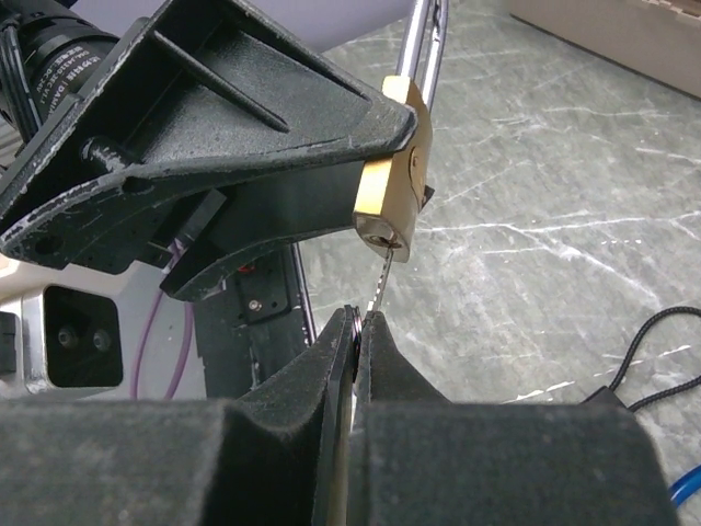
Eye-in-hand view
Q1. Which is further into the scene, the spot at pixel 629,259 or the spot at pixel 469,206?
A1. The spot at pixel 469,206 is further.

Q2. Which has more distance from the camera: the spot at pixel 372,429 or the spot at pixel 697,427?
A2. That would be the spot at pixel 697,427.

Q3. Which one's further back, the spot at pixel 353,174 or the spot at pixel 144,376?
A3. I'd go with the spot at pixel 144,376.

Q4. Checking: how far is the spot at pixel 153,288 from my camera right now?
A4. About 57.8 centimetres.

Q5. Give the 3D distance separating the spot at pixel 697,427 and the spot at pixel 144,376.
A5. Close to 52.9 centimetres.

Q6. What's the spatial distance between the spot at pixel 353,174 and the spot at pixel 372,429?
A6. Just about 17.3 centimetres.

